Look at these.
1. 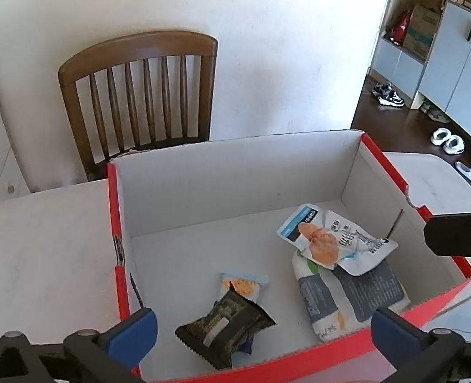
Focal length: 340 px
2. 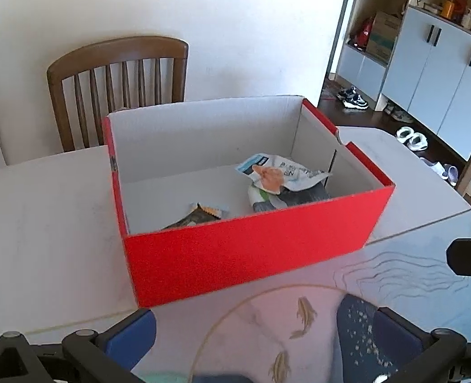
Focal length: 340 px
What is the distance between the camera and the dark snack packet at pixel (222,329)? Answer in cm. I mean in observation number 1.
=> Around 24.7 centimeters
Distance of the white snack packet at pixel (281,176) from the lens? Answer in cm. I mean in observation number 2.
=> Around 40.6 centimeters
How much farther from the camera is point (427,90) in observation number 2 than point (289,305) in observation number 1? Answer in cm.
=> 175.1 centimeters
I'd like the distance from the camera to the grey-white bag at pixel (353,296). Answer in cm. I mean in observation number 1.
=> Around 28.9 centimeters
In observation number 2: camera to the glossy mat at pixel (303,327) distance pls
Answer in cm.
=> Around 31.2 centimeters
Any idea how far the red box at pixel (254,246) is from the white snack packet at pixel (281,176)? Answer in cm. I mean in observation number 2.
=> Around 12.9 centimeters
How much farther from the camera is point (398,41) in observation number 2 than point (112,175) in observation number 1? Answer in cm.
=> 191.4 centimeters
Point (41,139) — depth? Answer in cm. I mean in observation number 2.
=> Around 106.0 centimeters
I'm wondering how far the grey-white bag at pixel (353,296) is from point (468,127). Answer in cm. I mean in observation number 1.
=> Around 224.3 centimeters
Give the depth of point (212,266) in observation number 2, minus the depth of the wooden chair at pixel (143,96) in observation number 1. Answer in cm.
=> -66.5 centimeters
